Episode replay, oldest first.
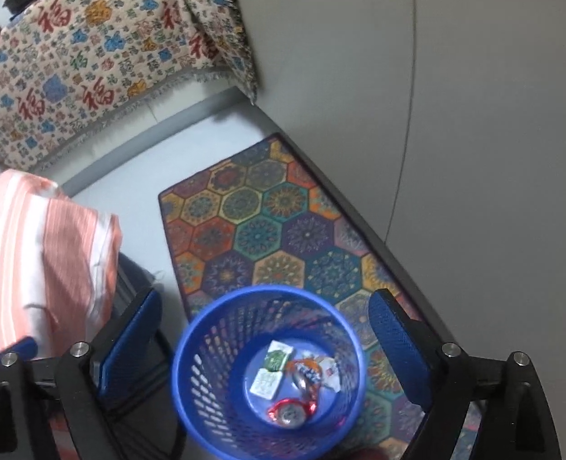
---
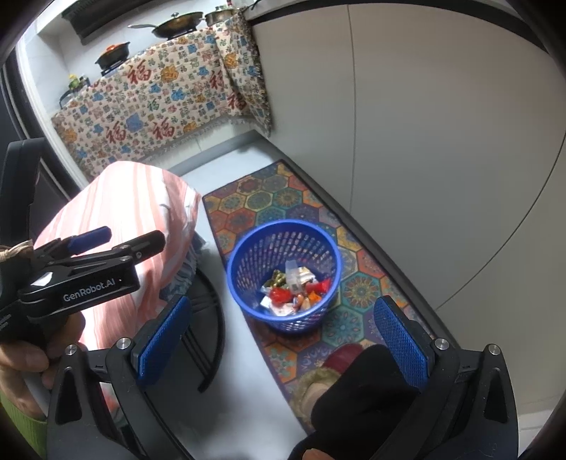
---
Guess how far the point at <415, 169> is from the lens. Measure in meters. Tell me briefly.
Roughly 0.374 m from the viewpoint.
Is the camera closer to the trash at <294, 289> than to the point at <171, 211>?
nope
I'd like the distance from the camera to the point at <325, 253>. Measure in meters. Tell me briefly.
Looks like 0.541 m.
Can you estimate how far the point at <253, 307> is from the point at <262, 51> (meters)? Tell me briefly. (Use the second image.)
They're about 0.918 m apart.
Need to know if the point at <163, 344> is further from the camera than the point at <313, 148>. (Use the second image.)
nope
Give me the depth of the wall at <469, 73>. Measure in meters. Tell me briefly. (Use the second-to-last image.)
Estimated at 0.182 m.
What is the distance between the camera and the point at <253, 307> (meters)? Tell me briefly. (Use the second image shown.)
Estimated at 0.595 m.
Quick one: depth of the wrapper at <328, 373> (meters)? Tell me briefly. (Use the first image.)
Roughly 0.493 m from the viewpoint.
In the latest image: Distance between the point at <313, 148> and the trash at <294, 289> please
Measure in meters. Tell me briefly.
approx 0.492 m
